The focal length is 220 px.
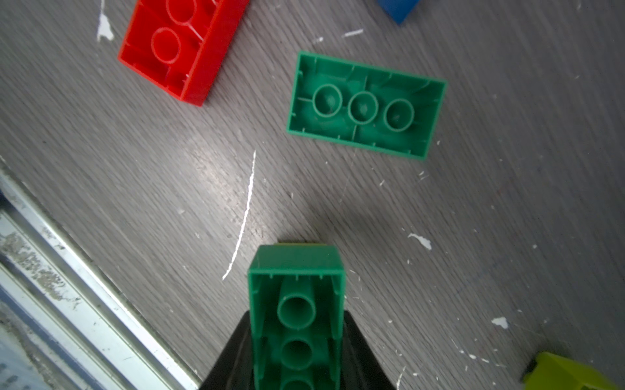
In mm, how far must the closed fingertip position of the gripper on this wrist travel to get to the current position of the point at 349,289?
51

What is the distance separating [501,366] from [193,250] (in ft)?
0.70

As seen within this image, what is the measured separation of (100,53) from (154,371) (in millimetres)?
191

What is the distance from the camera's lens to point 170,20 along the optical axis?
9.8 cm

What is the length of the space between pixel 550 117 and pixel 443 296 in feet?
0.35

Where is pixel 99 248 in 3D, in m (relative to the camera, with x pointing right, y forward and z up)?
(-0.128, 0.139, -0.031)

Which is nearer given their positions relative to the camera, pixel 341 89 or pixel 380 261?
pixel 341 89

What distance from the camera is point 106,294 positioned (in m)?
0.14

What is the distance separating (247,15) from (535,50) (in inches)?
5.60

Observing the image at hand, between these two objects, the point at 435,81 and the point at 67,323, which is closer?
the point at 435,81

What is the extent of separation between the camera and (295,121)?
0.332 feet

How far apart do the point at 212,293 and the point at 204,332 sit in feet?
0.10

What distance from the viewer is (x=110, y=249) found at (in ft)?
0.46

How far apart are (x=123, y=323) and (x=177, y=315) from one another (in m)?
0.04

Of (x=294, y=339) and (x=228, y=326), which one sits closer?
(x=294, y=339)

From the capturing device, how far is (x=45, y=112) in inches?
4.82

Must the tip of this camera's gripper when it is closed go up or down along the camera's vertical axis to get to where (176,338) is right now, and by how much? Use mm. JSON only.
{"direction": "down", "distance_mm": 40}

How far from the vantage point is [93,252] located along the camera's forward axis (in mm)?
140

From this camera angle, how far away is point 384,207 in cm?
12.5

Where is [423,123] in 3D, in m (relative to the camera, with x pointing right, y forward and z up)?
(0.054, 0.097, 0.031)

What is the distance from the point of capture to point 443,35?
0.351 ft

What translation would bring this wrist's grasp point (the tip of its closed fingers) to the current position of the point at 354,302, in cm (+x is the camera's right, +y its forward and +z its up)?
(3.3, 4.3, -1.2)

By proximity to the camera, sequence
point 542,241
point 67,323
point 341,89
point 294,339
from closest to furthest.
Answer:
point 294,339, point 341,89, point 542,241, point 67,323

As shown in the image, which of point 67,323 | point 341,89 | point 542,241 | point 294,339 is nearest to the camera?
point 294,339

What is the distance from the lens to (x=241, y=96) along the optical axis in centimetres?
11.6

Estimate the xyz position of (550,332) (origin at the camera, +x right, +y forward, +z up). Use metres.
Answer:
(0.157, 0.138, -0.080)

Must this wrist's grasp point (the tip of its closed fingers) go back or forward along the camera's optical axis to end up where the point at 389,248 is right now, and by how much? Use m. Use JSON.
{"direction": "forward", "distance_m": 0.035}
